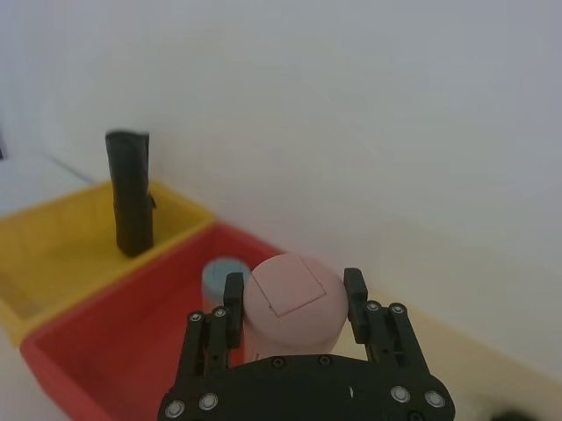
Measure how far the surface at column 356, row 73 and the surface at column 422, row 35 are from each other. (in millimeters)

I get 57 millimeters.

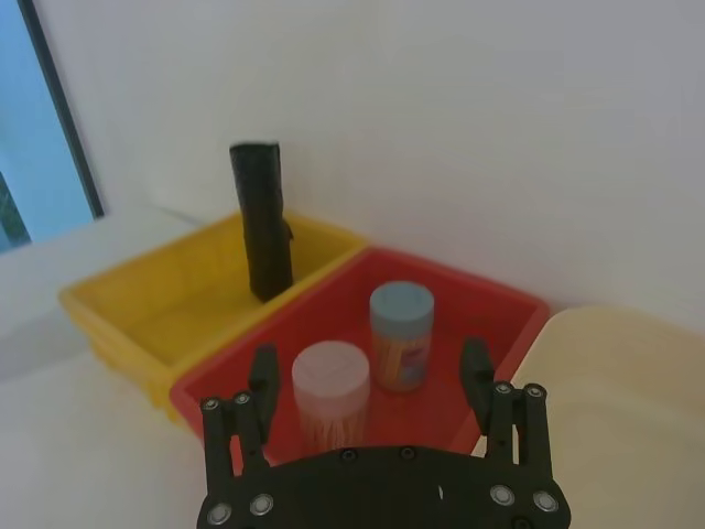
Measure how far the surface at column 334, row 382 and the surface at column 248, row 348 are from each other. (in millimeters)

I get 86 millimeters.

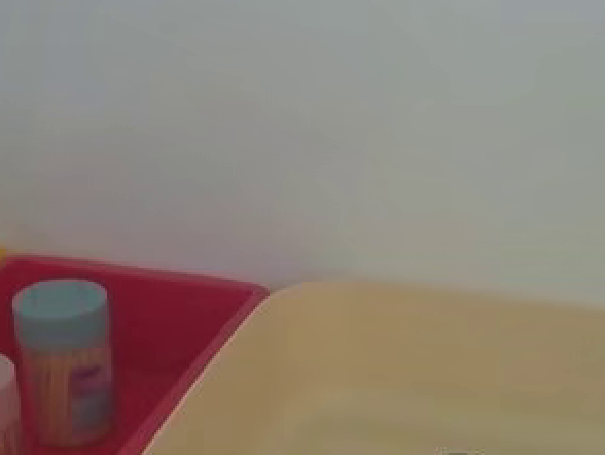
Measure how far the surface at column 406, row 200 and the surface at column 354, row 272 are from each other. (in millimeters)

I get 53 millimeters.

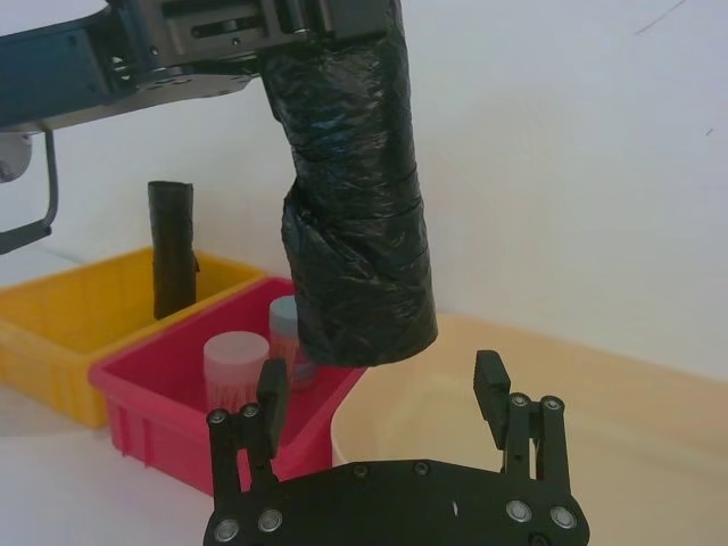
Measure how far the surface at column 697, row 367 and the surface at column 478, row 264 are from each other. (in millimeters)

I get 213 millimeters.

